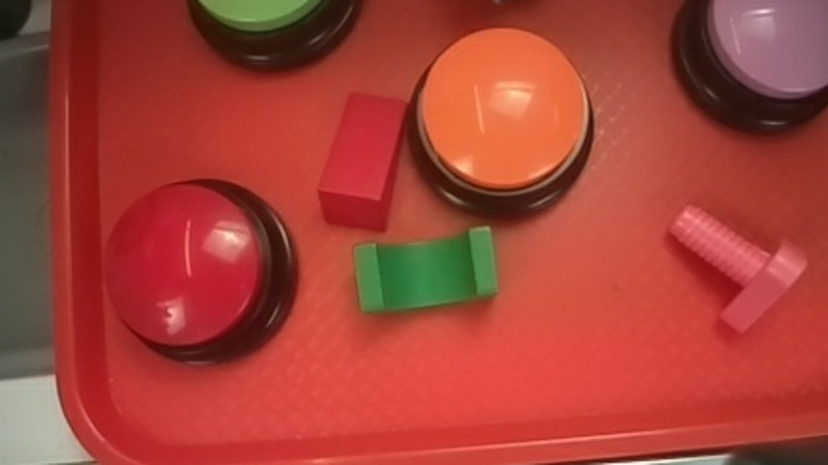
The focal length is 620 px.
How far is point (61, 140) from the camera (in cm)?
29.0
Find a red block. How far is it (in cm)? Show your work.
Location: (364, 159)
Edge pixels: (348, 225), (374, 96)
Span in the image = √((374 − 348)² + (225 − 96)²) = 132 px
Actual span ≈ 6.4 cm
Distance from the camera = focal length × actual span / span in the image = 620 × 6.4 / 132 = 30.1 cm
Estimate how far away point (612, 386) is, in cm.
29.6
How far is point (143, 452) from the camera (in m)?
0.286
